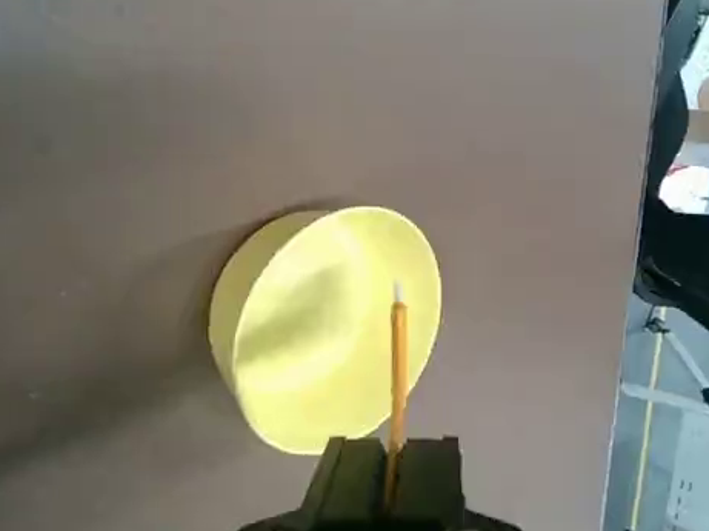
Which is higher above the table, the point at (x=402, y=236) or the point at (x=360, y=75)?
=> the point at (x=402, y=236)
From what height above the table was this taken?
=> 24.2 centimetres
